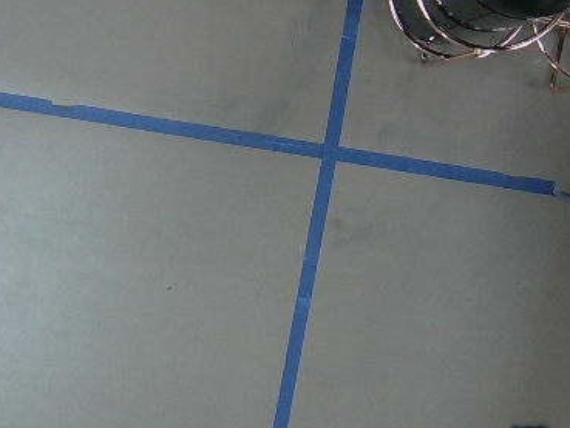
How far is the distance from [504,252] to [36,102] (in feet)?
1.091

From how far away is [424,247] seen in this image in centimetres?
49.6

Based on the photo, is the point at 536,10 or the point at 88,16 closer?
the point at 536,10

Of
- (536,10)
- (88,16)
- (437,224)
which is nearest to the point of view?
(536,10)

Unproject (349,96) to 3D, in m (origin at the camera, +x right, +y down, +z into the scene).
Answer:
(0.043, -0.079, 0.478)

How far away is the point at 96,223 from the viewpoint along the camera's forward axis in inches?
18.90

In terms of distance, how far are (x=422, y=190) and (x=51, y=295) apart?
0.263 m

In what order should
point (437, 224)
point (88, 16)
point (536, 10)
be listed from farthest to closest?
point (437, 224) → point (88, 16) → point (536, 10)

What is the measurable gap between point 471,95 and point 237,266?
7.69 inches

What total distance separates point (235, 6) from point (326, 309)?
0.214m

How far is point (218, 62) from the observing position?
0.470 meters

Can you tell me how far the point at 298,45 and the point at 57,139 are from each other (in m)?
0.174

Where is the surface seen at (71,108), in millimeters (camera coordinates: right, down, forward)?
(-143, -70, 468)

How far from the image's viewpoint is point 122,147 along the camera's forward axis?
1.555 feet

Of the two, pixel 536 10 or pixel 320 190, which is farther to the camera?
pixel 320 190

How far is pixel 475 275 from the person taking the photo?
1.642ft

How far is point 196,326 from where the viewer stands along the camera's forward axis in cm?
49.4

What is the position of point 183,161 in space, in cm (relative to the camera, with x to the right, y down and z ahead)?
(-6.9, -3.5, 47.8)

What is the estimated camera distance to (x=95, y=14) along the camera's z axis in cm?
46.0

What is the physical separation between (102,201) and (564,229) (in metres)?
0.314

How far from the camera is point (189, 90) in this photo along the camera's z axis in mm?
471

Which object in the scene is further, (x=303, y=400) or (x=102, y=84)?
(x=303, y=400)

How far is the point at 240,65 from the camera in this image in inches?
18.54
